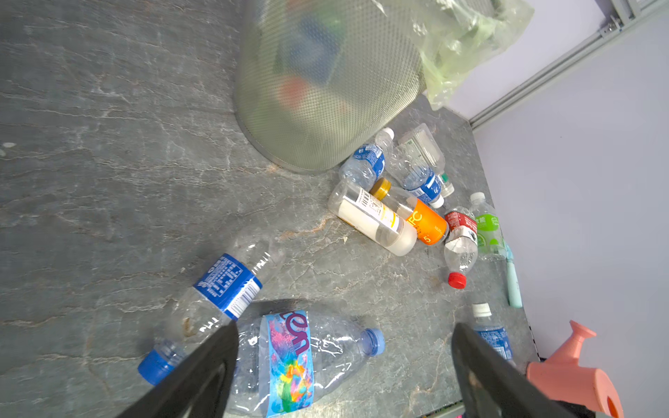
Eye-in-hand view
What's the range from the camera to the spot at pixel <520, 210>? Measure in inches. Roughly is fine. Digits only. 29
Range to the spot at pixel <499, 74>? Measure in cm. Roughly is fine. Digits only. 72
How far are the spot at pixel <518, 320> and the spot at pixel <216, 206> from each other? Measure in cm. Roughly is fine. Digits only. 73
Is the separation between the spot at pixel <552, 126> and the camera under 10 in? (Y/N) N
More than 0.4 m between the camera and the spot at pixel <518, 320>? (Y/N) Y
